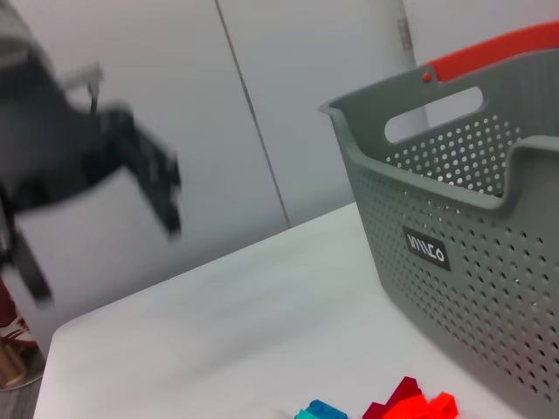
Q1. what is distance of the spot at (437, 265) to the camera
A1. 358 mm.

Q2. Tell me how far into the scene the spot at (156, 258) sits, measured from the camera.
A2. 779 mm.

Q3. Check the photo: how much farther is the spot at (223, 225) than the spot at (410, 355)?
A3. 365 mm.

